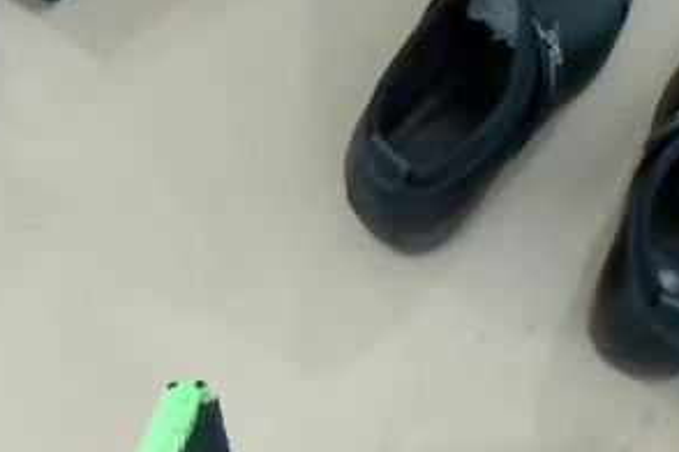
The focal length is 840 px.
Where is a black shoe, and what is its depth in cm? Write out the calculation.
Position in the image: (523, 26)
Edge pixels: (433, 1), (552, 109)
Span in pixels = √((552 - 433)² + (109 - 1)²) = 161 px
Physical span ≈ 8.4 cm
Distance from the camera = focal length · physical span / span in pixels = 840 · 8.4 / 161 = 43.8 cm
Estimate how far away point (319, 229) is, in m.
0.465
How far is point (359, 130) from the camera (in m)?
0.401
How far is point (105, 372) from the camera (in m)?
0.438
